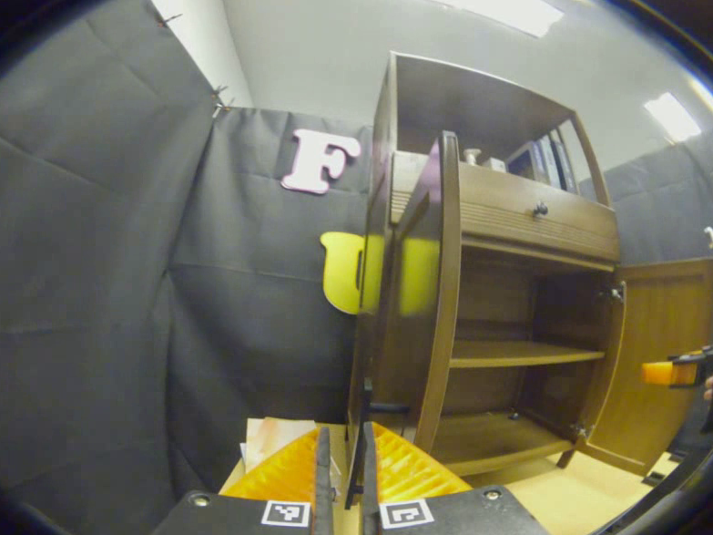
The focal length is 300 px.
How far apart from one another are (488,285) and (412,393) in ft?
2.542

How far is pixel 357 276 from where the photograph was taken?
986 mm

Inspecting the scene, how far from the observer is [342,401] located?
940 mm

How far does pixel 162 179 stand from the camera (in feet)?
2.491

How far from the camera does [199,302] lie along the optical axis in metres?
0.860

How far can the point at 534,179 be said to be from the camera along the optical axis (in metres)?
0.713

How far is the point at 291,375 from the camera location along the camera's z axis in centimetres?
92.3

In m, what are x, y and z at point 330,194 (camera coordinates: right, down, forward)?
(-0.098, -0.318, 1.081)

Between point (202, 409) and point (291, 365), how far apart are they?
0.380 m

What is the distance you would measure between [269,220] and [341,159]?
41.1cm

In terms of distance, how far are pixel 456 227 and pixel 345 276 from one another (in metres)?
0.821

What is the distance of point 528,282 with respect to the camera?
34.63 inches

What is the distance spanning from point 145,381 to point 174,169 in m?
0.789

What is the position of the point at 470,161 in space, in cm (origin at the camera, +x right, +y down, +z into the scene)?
(34.2, -36.4, 77.7)

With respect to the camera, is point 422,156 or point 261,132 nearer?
point 422,156

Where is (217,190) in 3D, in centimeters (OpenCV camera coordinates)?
(-50.5, -33.2, 94.9)

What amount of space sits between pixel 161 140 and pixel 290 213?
22.61 inches

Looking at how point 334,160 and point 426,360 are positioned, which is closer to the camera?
point 426,360

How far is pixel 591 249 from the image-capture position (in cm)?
49.9

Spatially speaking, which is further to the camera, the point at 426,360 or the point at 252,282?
the point at 252,282

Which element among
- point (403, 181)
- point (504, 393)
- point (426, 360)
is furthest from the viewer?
point (504, 393)

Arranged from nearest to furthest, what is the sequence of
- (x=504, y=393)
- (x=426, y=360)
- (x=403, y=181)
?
(x=426, y=360), (x=403, y=181), (x=504, y=393)

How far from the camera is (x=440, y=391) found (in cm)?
15.6
